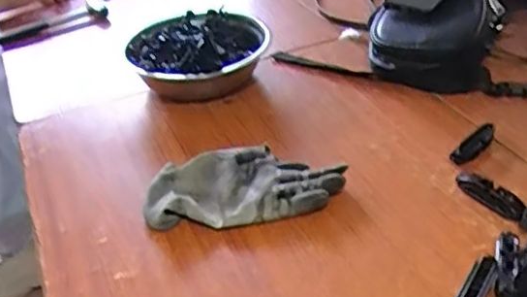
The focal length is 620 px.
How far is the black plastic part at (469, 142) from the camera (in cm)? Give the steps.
Opposite edges: (453, 163), (494, 126)
True size ~ 6.1 cm
Size in the image = sqrt((494 - 453)**2 + (163 - 126)**2) = 55 px
Depth = focal length * true size / size in the image = 620 * 6.1 / 55 = 68.8 cm
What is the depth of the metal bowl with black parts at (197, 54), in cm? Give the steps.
Opposite edges: (124, 53), (270, 40)
True size ~ 20.7 cm
Size in the image = sqrt((270 - 124)**2 + (53 - 40)**2) = 147 px
Depth = focal length * true size / size in the image = 620 * 20.7 / 147 = 87.3 cm
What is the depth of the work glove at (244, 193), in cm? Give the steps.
Opposite edges: (145, 199), (347, 169)
True size ~ 21.7 cm
Size in the image = sqrt((347 - 145)**2 + (199 - 169)**2) = 204 px
Depth = focal length * true size / size in the image = 620 * 21.7 / 204 = 66.0 cm
